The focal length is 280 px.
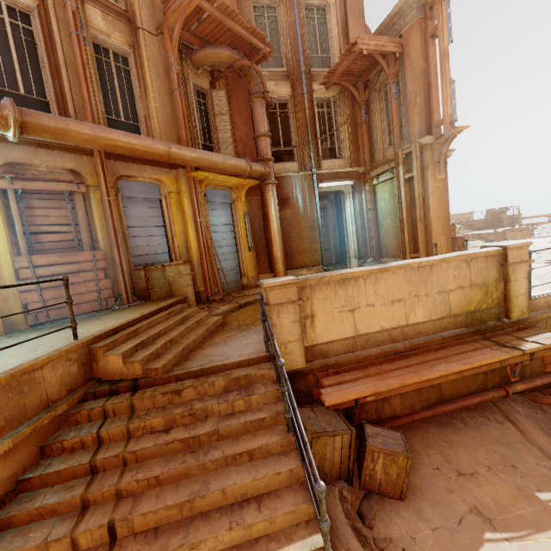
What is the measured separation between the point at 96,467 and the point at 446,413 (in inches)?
221

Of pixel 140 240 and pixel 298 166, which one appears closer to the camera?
pixel 140 240

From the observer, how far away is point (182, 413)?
3.78 meters

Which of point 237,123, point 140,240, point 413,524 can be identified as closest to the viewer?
point 413,524

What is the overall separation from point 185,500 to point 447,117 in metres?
11.3

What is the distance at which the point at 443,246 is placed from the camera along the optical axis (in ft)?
32.0

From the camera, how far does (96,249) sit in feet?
23.2

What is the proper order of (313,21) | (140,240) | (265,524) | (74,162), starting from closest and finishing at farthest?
1. (265,524)
2. (74,162)
3. (140,240)
4. (313,21)

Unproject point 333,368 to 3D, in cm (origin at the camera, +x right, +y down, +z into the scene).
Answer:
(99, 159, 470)

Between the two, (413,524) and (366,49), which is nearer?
(413,524)

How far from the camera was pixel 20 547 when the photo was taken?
8.85ft

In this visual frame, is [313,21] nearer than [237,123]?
No

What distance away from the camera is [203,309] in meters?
8.30

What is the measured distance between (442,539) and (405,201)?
9.65m

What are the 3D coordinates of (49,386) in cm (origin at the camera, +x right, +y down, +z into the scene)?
(-300, 147, 365)

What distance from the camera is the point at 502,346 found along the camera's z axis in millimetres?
4918

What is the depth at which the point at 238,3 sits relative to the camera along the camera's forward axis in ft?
35.7

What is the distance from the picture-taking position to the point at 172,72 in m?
8.48

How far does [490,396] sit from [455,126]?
771 cm

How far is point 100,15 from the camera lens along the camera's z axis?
7.44 metres

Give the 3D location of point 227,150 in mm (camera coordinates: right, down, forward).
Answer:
(-1858, -4870, 10711)

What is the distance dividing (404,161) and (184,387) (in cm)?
1042

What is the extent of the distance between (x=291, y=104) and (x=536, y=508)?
13.6 metres
